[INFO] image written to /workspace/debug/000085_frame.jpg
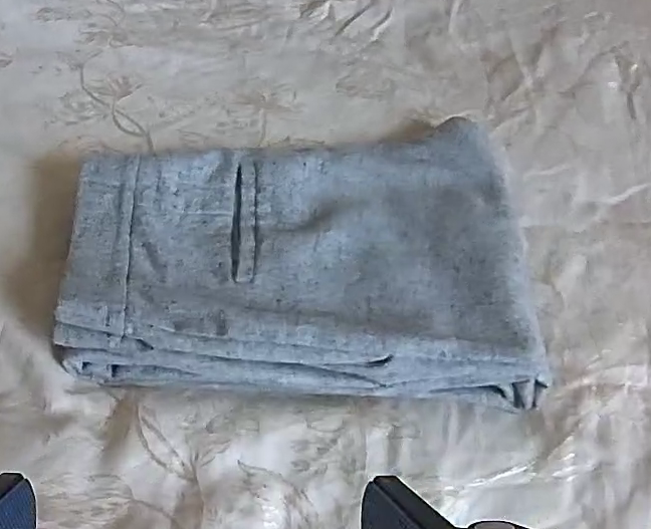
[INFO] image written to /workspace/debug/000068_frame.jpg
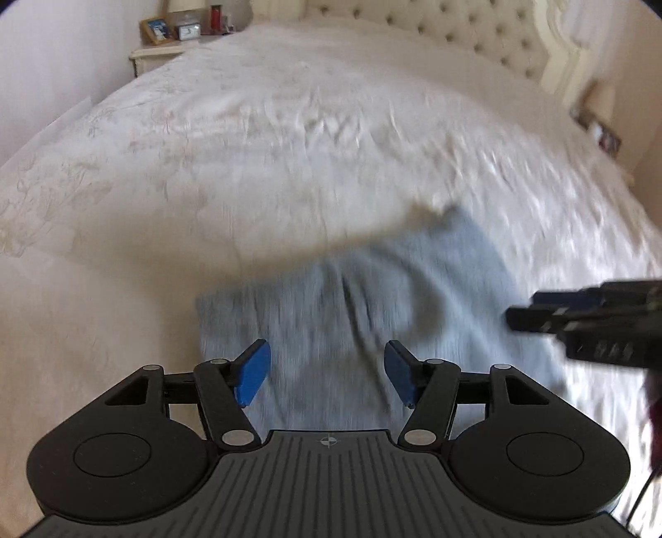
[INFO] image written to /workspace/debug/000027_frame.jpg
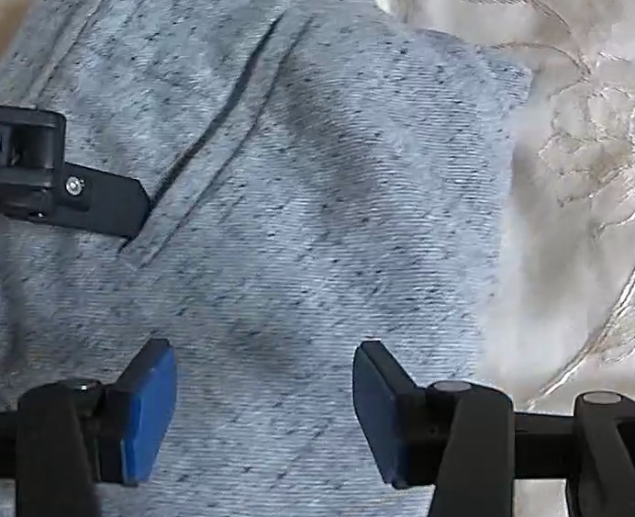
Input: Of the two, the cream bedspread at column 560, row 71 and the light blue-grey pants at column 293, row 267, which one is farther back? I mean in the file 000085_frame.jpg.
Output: the cream bedspread
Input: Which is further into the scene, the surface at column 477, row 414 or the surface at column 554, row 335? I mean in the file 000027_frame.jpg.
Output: the surface at column 554, row 335
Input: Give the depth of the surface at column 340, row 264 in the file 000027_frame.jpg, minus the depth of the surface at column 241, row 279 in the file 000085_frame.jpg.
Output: -11.0 in
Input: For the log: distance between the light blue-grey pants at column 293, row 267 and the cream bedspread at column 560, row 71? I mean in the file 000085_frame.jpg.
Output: 14.9 in
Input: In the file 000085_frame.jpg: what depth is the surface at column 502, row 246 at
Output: 19.9 in
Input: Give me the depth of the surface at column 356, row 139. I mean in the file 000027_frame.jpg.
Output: 7.7 in
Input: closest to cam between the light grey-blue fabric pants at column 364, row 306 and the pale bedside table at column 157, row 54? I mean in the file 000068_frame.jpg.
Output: the light grey-blue fabric pants
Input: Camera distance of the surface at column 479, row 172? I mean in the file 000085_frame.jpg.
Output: 21.9 in
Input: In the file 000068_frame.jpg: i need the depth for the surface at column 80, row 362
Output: 6.7 in
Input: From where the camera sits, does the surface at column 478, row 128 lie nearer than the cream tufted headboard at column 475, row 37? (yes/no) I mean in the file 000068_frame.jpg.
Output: yes
